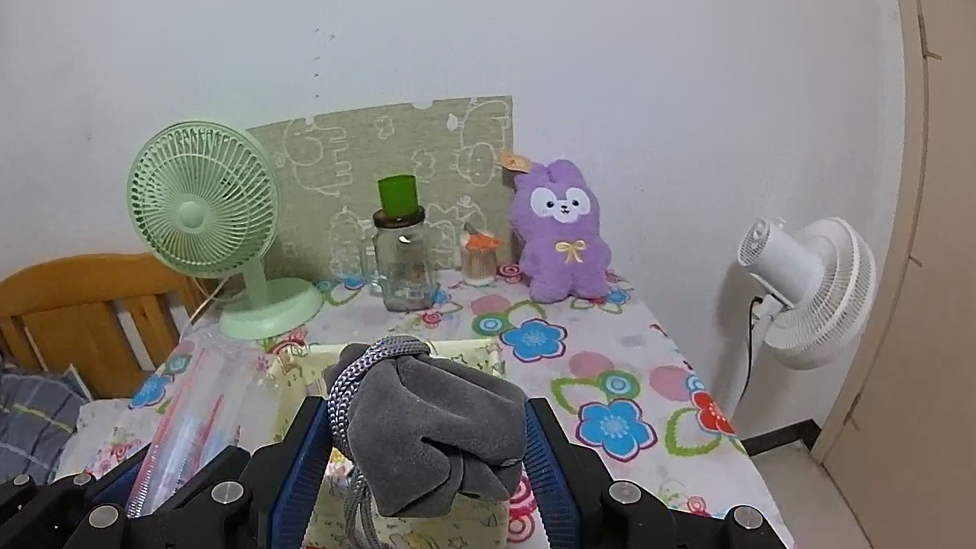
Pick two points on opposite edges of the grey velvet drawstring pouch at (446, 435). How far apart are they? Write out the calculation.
Physical size ≈ 4.4 cm
Endpoints: (347, 434), (525, 437)
Size in pixels = √((525 - 347)² + (437 - 434)²) = 178 px
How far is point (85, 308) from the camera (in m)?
0.768
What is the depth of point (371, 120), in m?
0.640
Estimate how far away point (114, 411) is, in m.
0.601
